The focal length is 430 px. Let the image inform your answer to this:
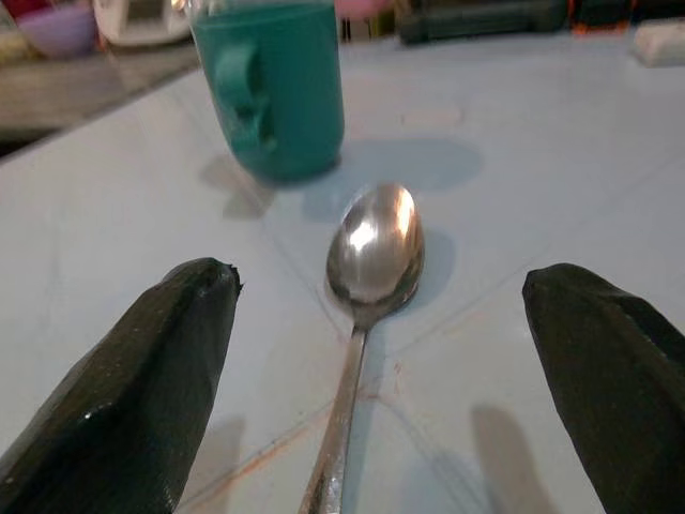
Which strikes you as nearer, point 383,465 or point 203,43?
point 383,465

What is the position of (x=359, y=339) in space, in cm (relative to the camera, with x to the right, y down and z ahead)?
(0.5, 3.1, 15.4)

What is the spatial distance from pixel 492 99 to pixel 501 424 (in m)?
0.286

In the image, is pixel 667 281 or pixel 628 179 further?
pixel 628 179

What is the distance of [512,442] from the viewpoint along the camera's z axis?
119mm

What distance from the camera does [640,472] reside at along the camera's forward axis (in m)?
0.064

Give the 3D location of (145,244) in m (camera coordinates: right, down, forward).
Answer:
(-0.107, -0.004, 0.232)

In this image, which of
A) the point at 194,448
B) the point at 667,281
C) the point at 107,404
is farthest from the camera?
the point at 667,281

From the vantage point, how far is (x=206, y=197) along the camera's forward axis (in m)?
0.268

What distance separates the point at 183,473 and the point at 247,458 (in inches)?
2.25

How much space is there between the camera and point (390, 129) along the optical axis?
0.320m

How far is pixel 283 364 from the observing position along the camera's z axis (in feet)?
0.496

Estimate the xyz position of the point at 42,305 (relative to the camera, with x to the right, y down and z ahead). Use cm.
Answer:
(-13.9, 2.5, 20.0)

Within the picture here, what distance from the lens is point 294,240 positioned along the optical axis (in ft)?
0.705

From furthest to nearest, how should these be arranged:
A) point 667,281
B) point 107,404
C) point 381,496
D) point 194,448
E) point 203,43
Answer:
point 203,43, point 667,281, point 381,496, point 194,448, point 107,404

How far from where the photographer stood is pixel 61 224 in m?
0.266

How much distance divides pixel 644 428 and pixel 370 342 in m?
0.097

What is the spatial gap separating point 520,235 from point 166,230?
0.602 feet

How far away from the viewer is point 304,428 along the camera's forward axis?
13.0 cm

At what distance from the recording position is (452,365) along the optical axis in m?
0.141

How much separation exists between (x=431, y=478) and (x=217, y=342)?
0.068m

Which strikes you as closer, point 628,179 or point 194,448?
point 194,448

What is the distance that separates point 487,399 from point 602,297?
0.064m
